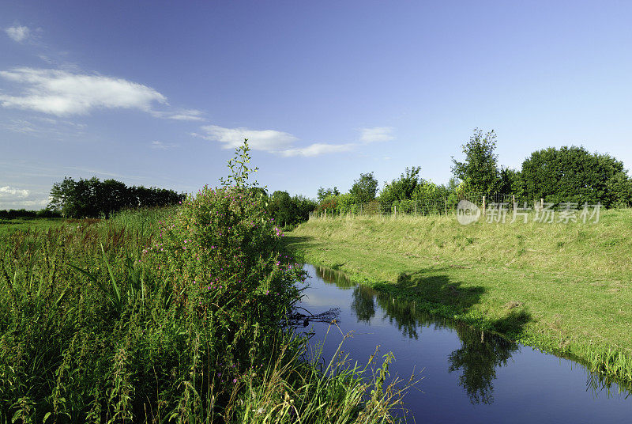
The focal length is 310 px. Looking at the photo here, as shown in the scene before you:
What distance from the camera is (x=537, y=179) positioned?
153 ft

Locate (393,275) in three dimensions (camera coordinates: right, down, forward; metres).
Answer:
(3.46, 2.82, 13.88)

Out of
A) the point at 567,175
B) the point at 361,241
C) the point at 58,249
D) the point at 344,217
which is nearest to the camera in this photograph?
the point at 58,249

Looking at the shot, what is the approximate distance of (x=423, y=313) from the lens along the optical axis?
32.6 feet

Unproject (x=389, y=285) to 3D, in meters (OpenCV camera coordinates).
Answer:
(3.04, 3.04, 12.88)

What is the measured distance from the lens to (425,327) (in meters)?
8.79

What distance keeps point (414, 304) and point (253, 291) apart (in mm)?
7828

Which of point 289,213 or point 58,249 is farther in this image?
point 289,213

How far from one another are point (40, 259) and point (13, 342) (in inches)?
93.2

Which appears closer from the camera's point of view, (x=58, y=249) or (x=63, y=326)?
(x=63, y=326)

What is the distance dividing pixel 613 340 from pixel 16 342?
10366 mm

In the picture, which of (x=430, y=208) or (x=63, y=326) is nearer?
(x=63, y=326)

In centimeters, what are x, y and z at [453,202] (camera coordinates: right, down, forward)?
(1095, -78, 2484)

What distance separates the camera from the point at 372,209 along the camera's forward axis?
1341 inches

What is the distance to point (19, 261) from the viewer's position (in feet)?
15.0

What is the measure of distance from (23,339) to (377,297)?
10364 millimetres

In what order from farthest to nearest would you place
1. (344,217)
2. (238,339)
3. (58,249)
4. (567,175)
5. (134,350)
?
(567,175) → (344,217) → (58,249) → (238,339) → (134,350)

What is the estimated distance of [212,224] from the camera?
195 inches

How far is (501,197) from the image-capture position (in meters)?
25.3

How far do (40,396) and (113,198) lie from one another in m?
35.8

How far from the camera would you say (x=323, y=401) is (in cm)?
395

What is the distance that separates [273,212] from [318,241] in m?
16.9

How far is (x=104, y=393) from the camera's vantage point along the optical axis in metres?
3.00
